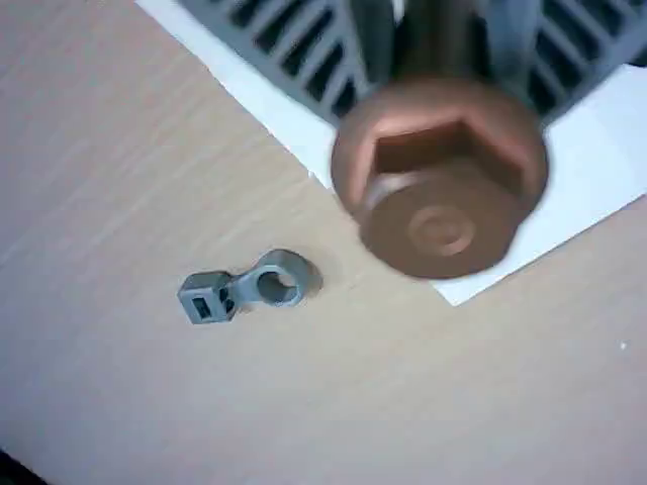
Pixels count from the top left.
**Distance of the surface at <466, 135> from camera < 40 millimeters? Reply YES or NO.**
NO

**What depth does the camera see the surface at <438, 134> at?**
Around 66 millimeters

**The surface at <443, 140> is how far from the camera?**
Around 66 millimeters

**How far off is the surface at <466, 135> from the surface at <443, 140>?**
Around 3 millimeters

